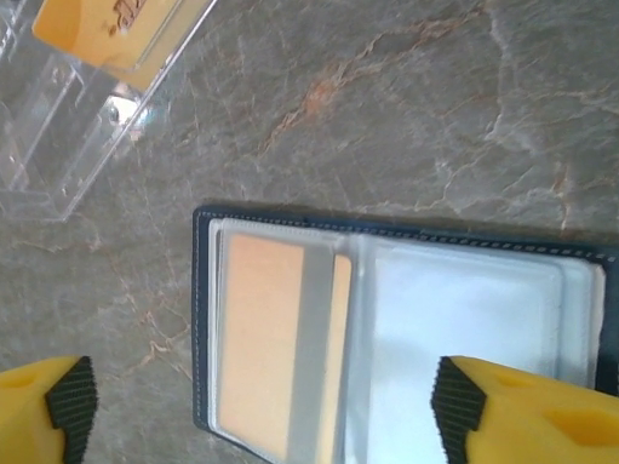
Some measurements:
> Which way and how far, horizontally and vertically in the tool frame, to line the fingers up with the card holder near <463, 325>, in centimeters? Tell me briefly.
Go 6.1 cm to the right and 2.5 cm down.
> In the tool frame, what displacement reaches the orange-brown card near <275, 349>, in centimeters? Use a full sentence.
Go 0.5 cm to the right, 6.1 cm down and 7.2 cm forward.
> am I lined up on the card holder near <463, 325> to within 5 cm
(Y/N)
N
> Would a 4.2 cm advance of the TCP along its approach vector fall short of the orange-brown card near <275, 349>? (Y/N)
Y
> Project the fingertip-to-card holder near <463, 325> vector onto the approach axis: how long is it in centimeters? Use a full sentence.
Ignoring sideways offset, the card holder near <463, 325> is ahead of the fingertips along the tool axis by 4.4 cm.
